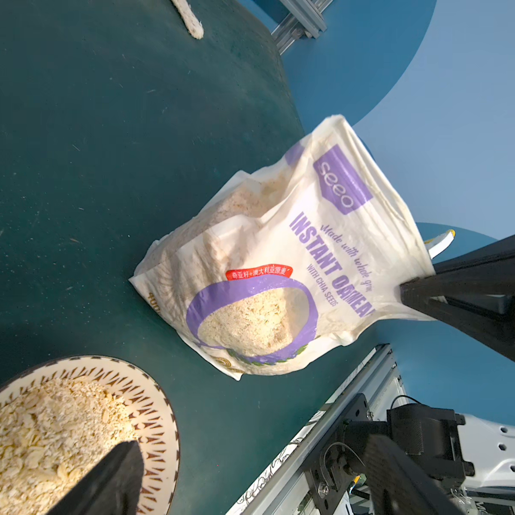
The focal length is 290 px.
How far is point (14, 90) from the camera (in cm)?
21.7
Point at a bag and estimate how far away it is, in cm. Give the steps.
Pixel: (273, 277)
Edge pixels: (230, 179), (331, 348)
Size in pixels = sqrt((331 - 230)^2 + (348 - 179)^2) = 197 px
Actual size ≈ 12.5 cm
Depth = focal length * actual size / size in pixels = 290 * 12.5 / 197 = 18.4 cm
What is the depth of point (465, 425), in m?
0.321
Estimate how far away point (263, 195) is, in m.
0.169
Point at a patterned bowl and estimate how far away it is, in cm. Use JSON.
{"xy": [127, 381], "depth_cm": 17.7}
